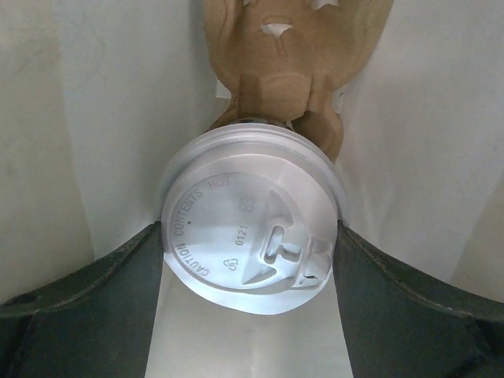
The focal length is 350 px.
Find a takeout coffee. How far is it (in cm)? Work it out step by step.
Pixel: (230, 209)
Edges: (227, 307), (271, 125)
Span in the image = sqrt((271 - 227)^2 + (307 - 125)^2) = 187 px
Physical span: about 8.2 cm
Depth = focal length * physical span / span in the image = 350 * 8.2 / 187 = 15.3 cm
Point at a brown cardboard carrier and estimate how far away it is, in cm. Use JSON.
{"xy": [282, 72], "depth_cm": 18.2}
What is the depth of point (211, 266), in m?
0.151
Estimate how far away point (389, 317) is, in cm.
8.8
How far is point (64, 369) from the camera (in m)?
0.067
